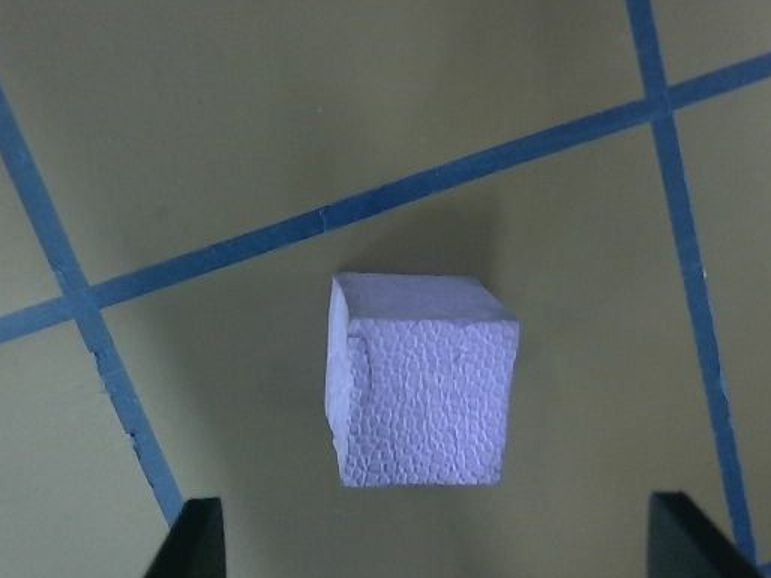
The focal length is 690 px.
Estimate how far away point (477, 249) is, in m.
0.28
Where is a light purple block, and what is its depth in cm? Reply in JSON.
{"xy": [423, 346], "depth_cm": 22.1}
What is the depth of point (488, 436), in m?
0.23
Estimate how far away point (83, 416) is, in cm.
27.7
